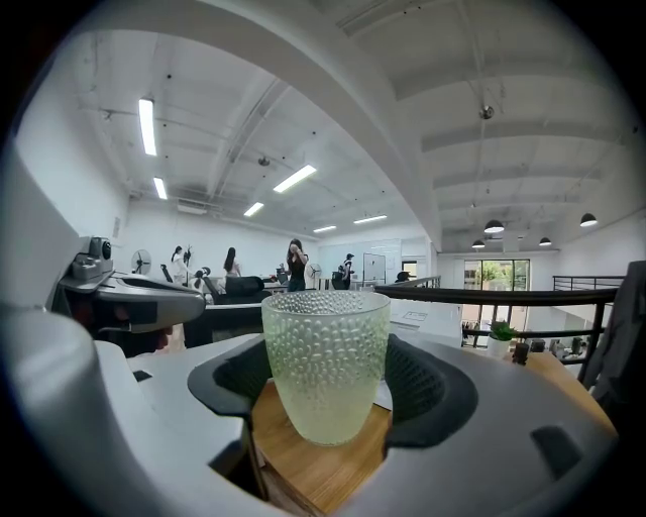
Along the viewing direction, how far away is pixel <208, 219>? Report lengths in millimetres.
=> 5125
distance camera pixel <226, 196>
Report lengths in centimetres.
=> 491.9
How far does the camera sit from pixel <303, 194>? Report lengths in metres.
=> 5.393
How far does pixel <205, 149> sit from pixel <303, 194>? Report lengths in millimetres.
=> 3458
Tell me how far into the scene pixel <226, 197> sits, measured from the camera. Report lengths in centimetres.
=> 492.8
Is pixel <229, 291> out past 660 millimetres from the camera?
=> yes
